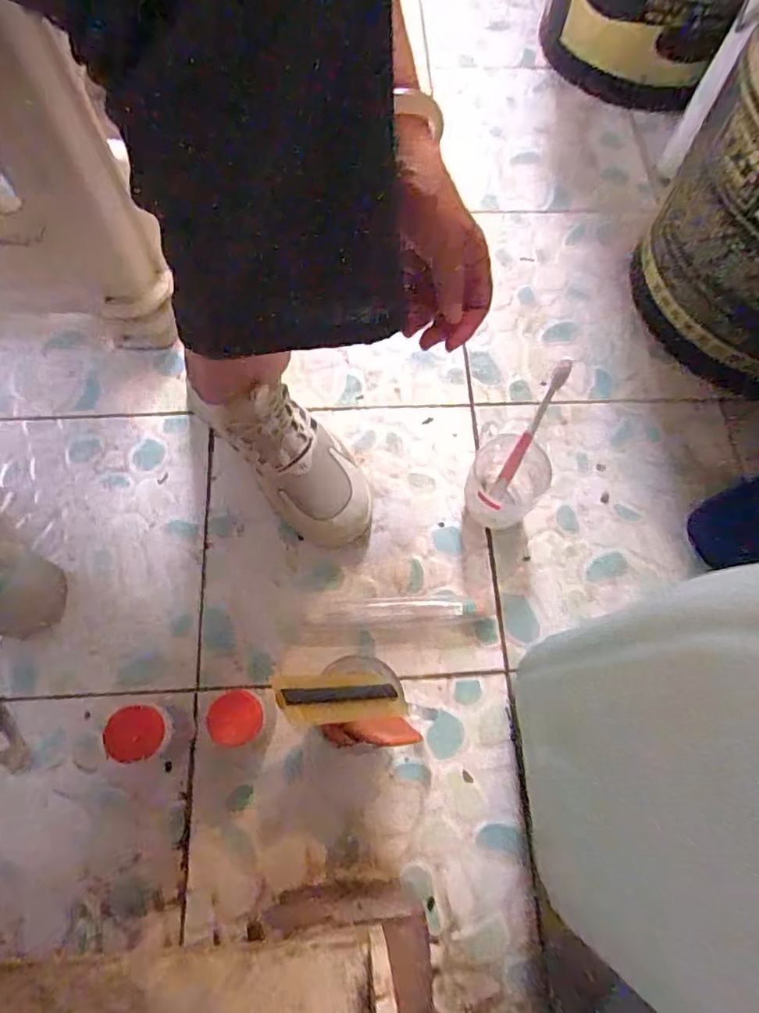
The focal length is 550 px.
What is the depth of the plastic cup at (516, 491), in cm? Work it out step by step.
Opposite edges: (508, 433), (508, 529)
True span ≈ 9.8 cm
Span in the image = 529 − 433 = 96 px
Distance = focal length × true span / span in the image = 550 × 9.8 / 96 = 56.1 cm
